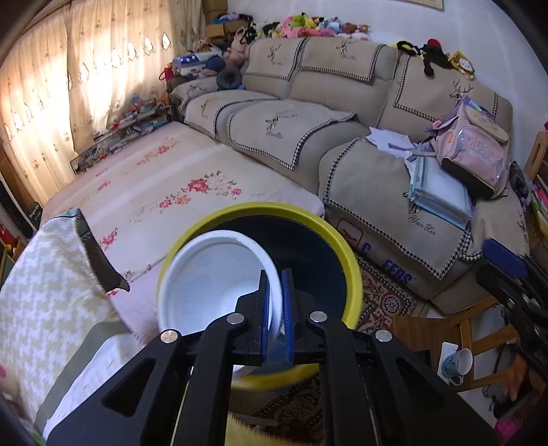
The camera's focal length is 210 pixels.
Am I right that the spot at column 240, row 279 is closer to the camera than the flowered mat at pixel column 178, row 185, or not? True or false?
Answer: true
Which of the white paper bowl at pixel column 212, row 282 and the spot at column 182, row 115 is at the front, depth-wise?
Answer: the white paper bowl at pixel column 212, row 282
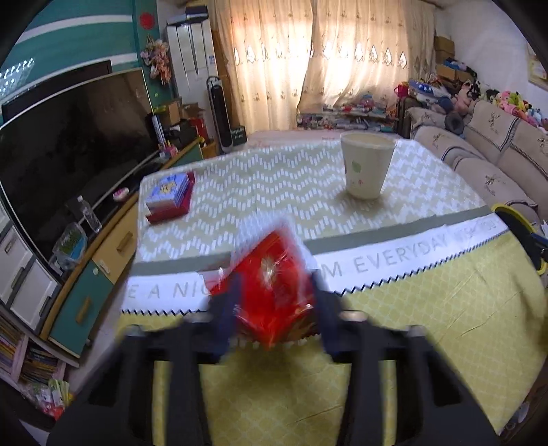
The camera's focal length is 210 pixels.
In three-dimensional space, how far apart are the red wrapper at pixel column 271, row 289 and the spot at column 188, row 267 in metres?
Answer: 0.132 m
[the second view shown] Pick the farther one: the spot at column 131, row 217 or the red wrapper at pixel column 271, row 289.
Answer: the spot at column 131, row 217
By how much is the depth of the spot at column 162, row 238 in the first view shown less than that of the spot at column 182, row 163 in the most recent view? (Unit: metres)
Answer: 0.769 m
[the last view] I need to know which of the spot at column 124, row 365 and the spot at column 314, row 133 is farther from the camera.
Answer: the spot at column 314, row 133
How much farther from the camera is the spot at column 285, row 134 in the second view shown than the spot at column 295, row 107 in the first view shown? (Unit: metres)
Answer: 1.147 m
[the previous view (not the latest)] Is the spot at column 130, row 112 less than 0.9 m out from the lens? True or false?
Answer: false
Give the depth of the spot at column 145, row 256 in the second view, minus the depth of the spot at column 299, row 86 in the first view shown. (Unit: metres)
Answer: -1.052 m
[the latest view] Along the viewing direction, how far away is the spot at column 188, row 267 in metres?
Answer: 0.219 m
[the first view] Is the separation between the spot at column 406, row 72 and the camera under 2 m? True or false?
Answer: true
